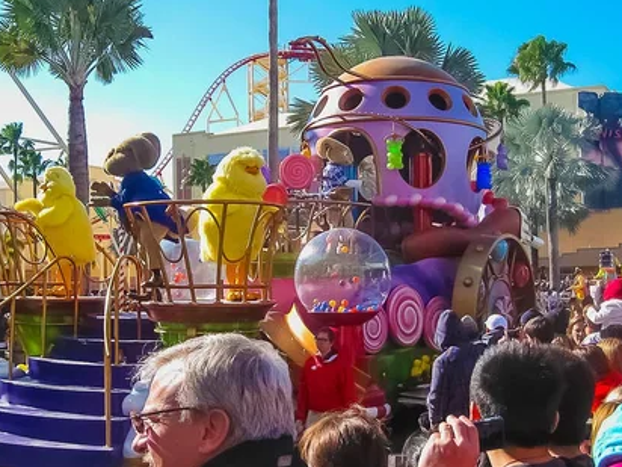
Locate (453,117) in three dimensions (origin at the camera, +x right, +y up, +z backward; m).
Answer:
(1.74, 1.42, -10.16)

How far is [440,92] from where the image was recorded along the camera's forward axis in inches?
402

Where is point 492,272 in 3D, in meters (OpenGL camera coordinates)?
(2.17, -0.47, -9.94)

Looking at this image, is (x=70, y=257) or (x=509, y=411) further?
(x=70, y=257)

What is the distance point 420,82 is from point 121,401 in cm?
550

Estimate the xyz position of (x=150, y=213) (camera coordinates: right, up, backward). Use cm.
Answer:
(-144, 18, -748)

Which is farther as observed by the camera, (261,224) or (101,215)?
(101,215)

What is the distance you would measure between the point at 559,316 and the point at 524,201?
107ft

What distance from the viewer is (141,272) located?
23.0 feet

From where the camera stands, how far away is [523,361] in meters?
2.23

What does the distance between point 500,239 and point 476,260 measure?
58cm

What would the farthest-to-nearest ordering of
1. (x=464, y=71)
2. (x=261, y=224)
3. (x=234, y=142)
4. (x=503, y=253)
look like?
1. (x=234, y=142)
2. (x=464, y=71)
3. (x=503, y=253)
4. (x=261, y=224)

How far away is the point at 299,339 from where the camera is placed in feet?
24.0

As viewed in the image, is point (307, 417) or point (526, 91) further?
point (526, 91)

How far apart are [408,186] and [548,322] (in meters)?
4.60

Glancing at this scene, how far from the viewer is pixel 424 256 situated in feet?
32.2

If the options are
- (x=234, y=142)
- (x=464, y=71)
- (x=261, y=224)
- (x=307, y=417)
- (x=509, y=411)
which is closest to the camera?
(x=509, y=411)

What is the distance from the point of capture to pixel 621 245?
46.6 metres

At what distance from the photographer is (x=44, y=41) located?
18918mm

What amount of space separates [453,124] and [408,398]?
3349mm

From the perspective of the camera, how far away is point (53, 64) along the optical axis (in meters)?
19.1

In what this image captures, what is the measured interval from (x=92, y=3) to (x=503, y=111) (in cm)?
1776

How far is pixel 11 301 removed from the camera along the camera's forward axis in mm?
7753
